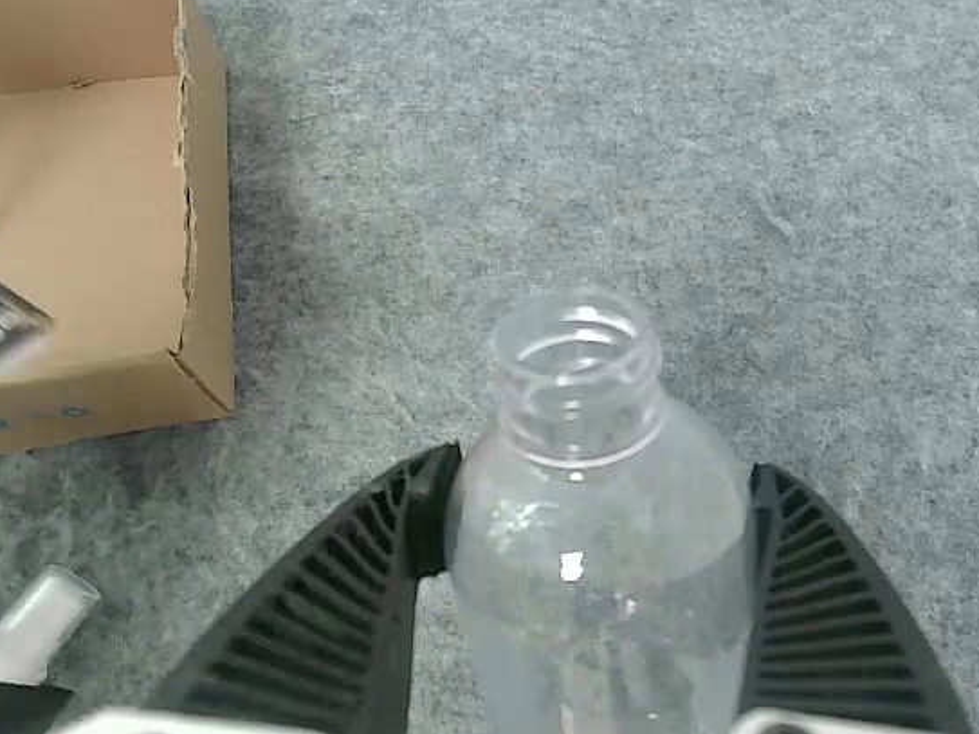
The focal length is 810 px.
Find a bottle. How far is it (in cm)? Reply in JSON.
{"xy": [599, 527], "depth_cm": 11.1}
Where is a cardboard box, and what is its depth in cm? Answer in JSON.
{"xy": [98, 116], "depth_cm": 32.6}
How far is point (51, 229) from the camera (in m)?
0.305
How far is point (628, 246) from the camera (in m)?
0.312
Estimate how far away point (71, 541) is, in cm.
25.4
